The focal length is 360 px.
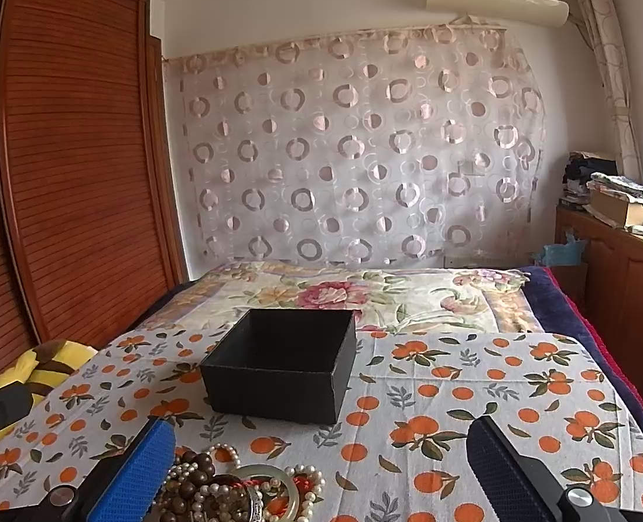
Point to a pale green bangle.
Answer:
(294, 502)

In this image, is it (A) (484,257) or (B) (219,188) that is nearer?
(A) (484,257)

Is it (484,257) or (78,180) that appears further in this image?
(484,257)

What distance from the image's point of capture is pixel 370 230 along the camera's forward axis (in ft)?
7.284

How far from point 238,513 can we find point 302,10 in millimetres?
2479

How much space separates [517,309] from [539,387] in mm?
890

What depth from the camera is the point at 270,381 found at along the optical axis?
293 millimetres

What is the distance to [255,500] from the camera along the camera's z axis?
0.193m

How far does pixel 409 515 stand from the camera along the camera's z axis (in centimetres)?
19.3

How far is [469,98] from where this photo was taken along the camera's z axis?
1.865 m

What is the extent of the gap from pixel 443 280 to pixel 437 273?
5.9 cm

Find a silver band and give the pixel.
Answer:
(256, 514)

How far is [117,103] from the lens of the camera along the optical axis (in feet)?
3.619

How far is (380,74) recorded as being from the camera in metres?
1.938

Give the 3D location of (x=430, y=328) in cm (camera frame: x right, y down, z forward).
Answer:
(31.9, 18.9, 100.7)

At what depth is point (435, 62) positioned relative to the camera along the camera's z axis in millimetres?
1849

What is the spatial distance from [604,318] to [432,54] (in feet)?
5.658

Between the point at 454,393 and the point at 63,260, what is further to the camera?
the point at 63,260

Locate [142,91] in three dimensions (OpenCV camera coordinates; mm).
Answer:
(-713, -719, 1226)
